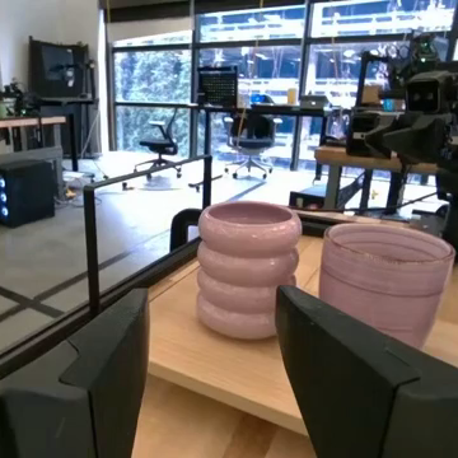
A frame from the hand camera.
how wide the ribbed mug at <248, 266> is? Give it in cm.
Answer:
~7.9 cm
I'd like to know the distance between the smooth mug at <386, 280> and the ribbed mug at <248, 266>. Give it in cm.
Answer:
~9.9 cm
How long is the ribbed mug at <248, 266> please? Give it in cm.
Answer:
~12.2 cm
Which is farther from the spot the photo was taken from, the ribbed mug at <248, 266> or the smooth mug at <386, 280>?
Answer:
The ribbed mug
